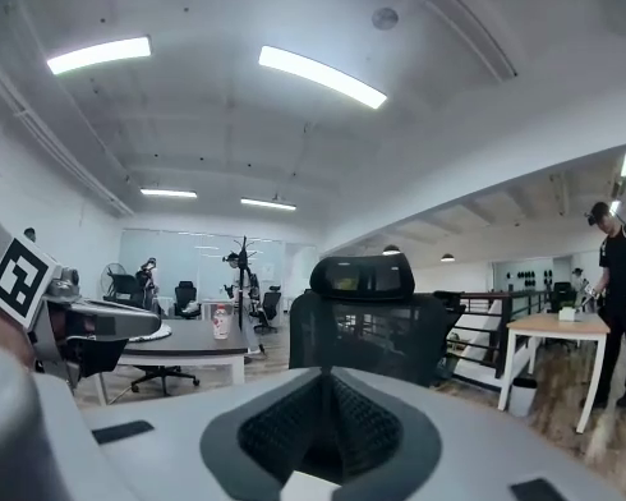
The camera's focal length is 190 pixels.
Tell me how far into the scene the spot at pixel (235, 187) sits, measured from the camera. I'd say 15.3 ft.
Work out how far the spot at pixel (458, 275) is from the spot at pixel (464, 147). approx 17.3 ft
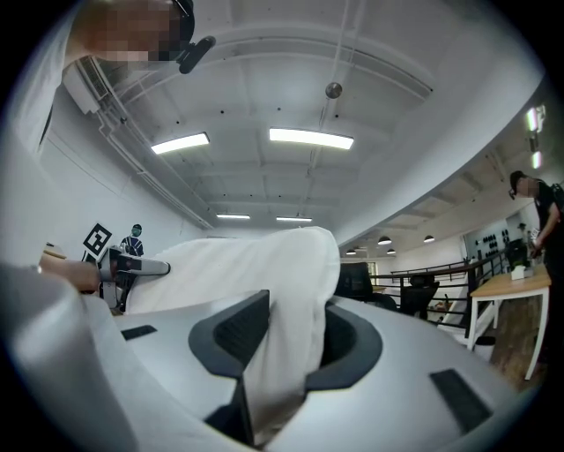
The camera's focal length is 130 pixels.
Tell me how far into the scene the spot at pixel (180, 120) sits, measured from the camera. I'd say 6.1 ft.
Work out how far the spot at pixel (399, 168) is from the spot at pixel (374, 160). approx 2.7 ft
